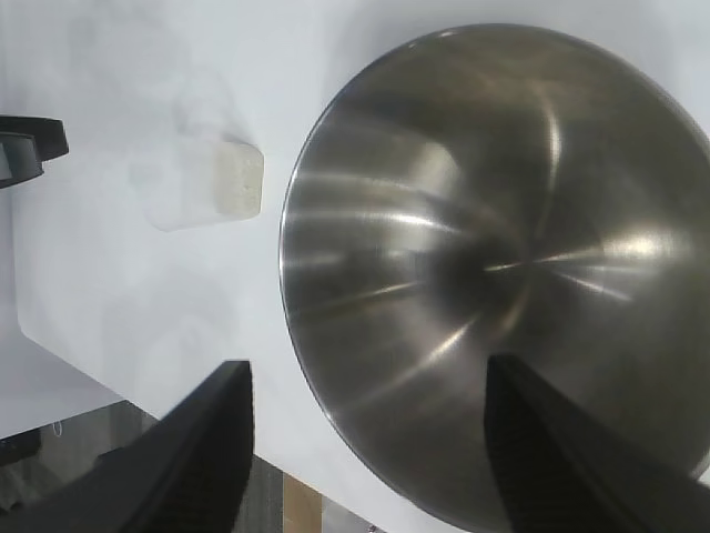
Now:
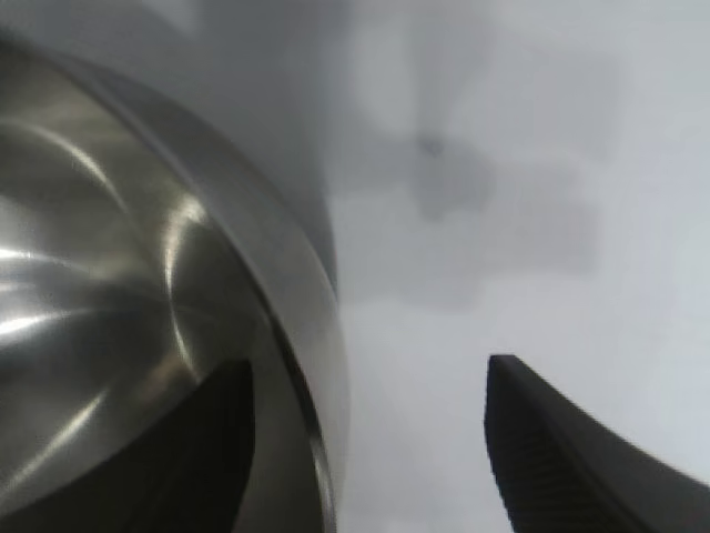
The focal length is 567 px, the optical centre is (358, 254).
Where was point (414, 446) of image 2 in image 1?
out of view
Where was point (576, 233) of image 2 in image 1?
out of view
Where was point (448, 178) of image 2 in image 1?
out of view
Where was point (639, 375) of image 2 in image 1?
out of view
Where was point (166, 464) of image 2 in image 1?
on the gripper
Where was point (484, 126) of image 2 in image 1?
out of view
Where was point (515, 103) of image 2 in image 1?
out of view
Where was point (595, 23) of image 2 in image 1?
out of view
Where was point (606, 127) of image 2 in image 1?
out of view
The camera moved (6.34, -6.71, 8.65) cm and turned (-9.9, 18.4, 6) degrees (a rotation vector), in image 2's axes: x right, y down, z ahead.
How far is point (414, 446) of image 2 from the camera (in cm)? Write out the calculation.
Match in image 1: out of view, so can't triangulate
Depth ≈ 19.4 cm
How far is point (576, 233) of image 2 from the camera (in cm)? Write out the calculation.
Match in image 1: out of view, so can't triangulate
Depth ≈ 16.6 cm
